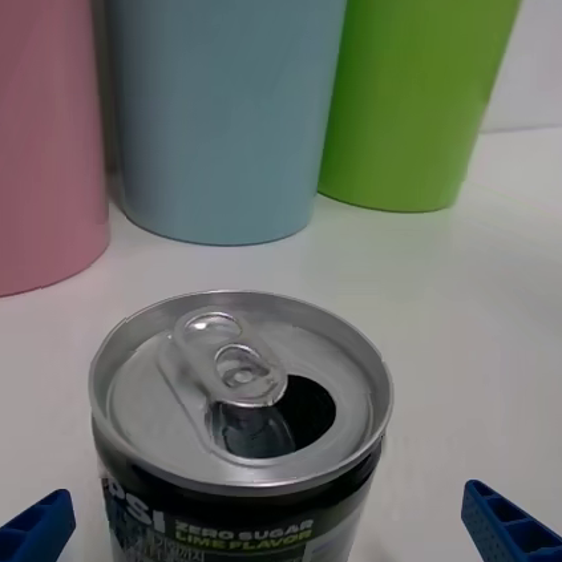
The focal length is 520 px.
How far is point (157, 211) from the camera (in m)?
0.356
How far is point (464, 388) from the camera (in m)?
0.260
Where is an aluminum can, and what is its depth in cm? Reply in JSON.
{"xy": [239, 512], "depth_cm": 7.5}
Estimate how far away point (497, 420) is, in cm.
24.2
